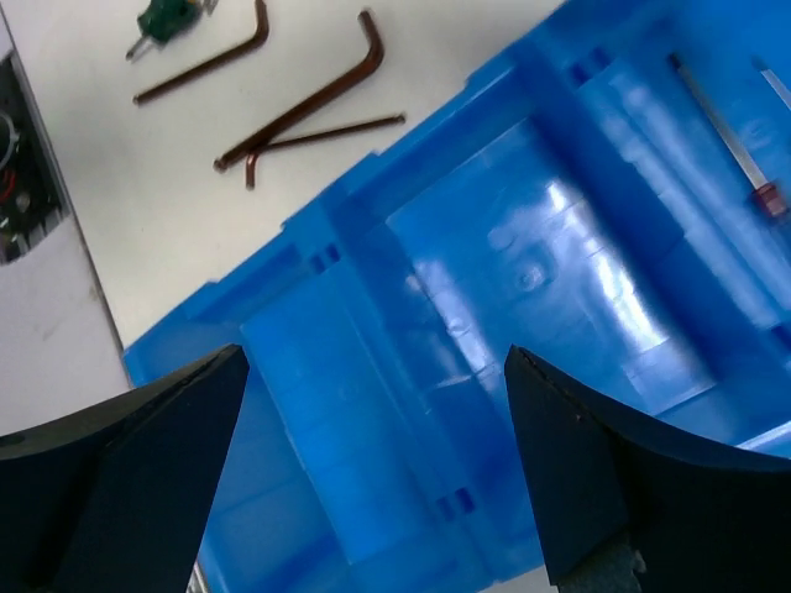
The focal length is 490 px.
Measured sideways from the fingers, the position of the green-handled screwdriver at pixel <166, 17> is 21cm left.
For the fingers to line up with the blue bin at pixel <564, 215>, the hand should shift 11cm right.
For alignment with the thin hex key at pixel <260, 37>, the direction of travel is left.
